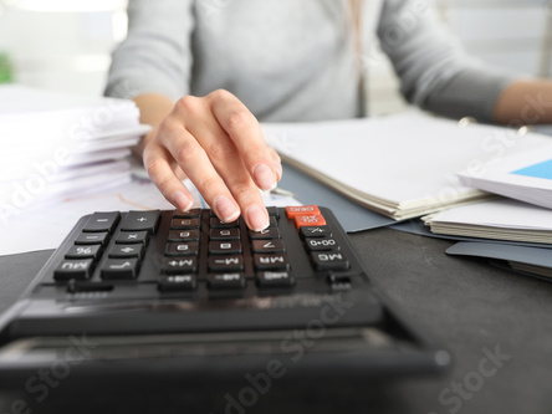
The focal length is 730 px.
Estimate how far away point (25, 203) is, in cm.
43.8
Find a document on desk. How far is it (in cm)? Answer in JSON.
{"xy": [81, 205], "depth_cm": 44.6}
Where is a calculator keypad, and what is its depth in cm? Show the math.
Position in the image: (202, 250)
Edges: (65, 253), (343, 250)
Apparent span = √((343 − 65)² + (253 − 250)²) = 278 px
Physical span ≈ 12.7 cm
Distance = focal length × physical span / apparent span = 730 × 12.7 / 278 = 33.3 cm
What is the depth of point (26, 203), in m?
0.439
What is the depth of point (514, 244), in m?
0.364
